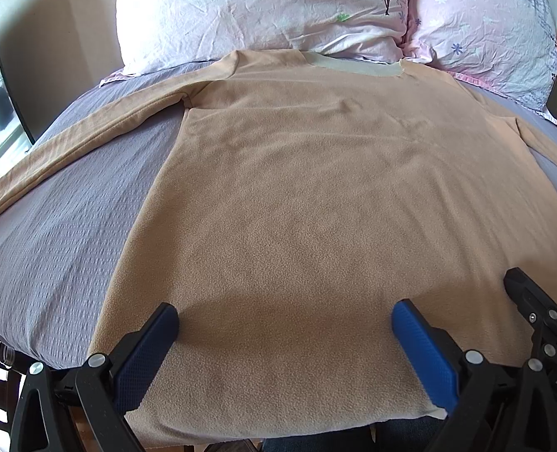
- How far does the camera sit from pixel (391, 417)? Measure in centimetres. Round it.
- 8 centimetres.
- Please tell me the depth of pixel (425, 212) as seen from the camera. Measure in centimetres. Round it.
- 15 centimetres.
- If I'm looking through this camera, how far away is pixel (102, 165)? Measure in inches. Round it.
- 8 inches.
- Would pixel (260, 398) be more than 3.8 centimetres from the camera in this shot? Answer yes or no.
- Yes.
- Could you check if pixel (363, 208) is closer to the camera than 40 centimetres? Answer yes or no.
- Yes.
